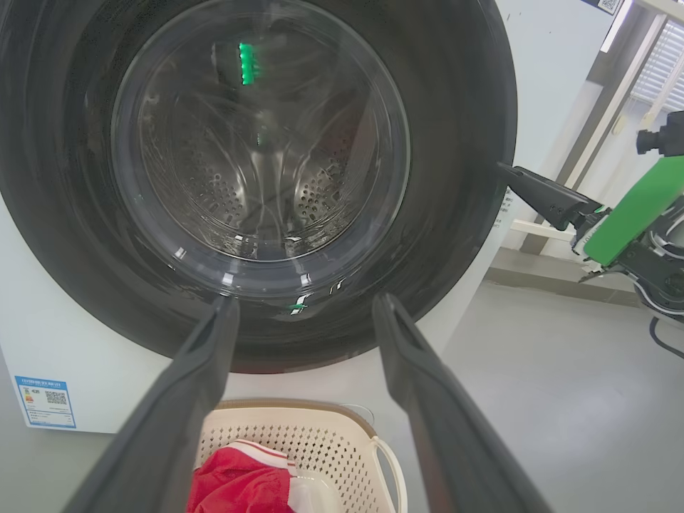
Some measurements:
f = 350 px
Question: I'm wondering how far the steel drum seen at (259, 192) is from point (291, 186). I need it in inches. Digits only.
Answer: 1.4

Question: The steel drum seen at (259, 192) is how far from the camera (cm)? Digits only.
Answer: 38.8

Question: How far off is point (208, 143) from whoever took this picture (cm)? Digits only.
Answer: 34.9

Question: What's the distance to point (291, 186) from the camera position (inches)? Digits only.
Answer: 15.2

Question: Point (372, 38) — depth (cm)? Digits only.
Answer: 28.9

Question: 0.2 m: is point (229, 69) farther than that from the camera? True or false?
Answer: true

